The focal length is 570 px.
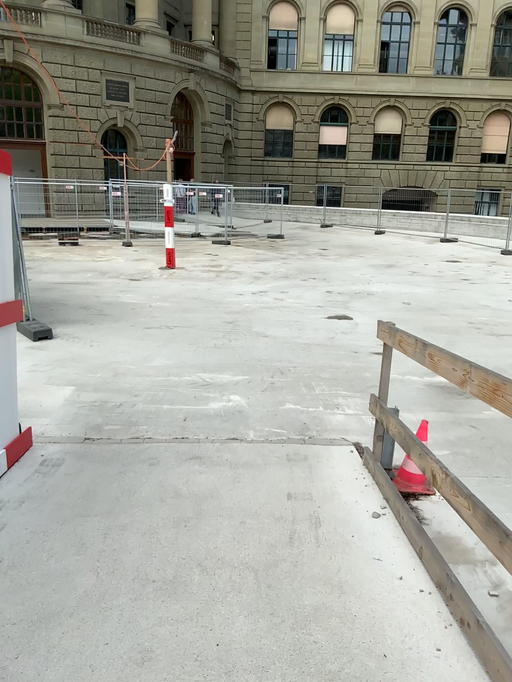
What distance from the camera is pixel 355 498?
349 centimetres

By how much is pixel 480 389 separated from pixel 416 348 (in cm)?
67

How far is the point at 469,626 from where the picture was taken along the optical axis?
218 centimetres

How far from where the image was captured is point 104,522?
3123 mm

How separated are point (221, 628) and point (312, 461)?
1.88 metres

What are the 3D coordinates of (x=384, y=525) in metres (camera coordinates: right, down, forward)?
(0.71, 1.03, 3.16)

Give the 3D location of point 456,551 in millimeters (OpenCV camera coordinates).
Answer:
(1165, 1246, 3330)

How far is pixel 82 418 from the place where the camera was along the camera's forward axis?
4832mm

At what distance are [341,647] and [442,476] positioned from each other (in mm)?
840

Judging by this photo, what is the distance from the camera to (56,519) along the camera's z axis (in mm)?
3146

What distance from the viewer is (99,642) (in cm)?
219

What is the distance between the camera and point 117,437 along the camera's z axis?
445 centimetres

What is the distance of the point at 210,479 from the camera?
3715mm

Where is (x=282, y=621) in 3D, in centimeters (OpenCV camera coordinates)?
(11, 116, 234)

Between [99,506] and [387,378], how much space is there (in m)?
1.96

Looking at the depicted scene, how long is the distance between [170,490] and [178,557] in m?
0.78

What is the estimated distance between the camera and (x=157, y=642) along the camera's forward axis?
7.20 ft
